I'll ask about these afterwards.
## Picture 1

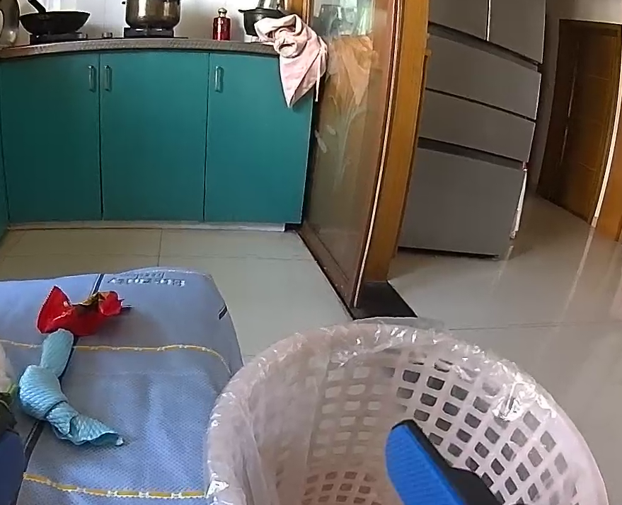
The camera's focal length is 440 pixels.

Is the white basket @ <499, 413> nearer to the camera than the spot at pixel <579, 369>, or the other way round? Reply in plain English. From the camera's viewpoint, the closer of the spot at pixel <579, 369> and the white basket @ <499, 413> is the white basket @ <499, 413>.
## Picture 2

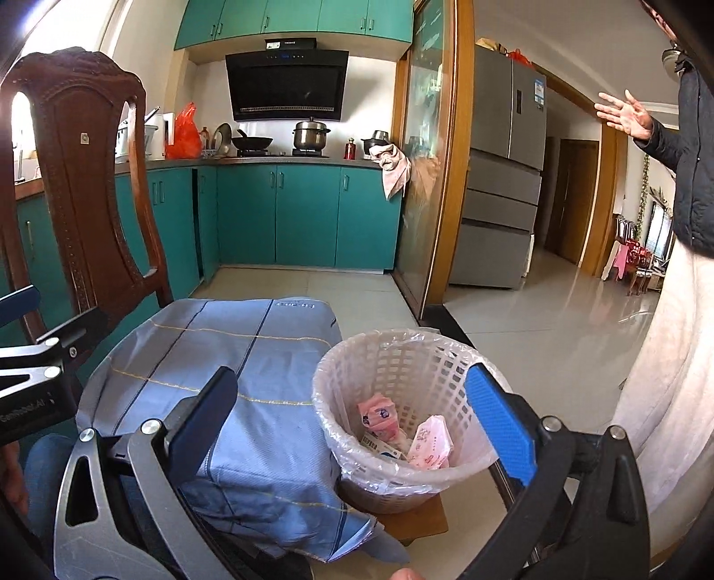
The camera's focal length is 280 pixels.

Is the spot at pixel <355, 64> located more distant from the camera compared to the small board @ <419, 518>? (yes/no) Yes.
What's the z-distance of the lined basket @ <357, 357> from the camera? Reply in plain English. The distance from the camera to the lined basket @ <357, 357> is 0.42 metres.
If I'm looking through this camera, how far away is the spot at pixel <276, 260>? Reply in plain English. The picture puts the spot at pixel <276, 260> at a depth of 1.85 metres.
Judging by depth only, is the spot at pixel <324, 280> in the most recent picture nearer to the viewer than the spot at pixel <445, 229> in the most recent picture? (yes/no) No.
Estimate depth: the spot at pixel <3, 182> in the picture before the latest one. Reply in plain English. The camera sees the spot at pixel <3, 182> in the picture before the latest one at a depth of 1.40 metres.
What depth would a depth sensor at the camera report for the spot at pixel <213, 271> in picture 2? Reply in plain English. In camera coordinates, the spot at pixel <213, 271> in picture 2 has a depth of 1.64 metres.
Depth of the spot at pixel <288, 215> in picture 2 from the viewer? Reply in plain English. The spot at pixel <288, 215> in picture 2 lies at roughly 1.73 metres from the camera.
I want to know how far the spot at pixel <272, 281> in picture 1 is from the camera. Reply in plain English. The distance between the lens and the spot at pixel <272, 281> in picture 1 is 1.46 metres.
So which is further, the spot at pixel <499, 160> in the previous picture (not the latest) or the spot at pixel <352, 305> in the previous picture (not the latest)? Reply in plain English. Of the spot at pixel <499, 160> in the previous picture (not the latest) and the spot at pixel <352, 305> in the previous picture (not the latest), the more remote from the camera is the spot at pixel <499, 160> in the previous picture (not the latest).
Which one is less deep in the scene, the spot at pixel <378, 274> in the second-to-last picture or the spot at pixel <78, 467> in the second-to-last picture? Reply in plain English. Of the two, the spot at pixel <378, 274> in the second-to-last picture and the spot at pixel <78, 467> in the second-to-last picture, the one nearest the camera is the spot at pixel <78, 467> in the second-to-last picture.
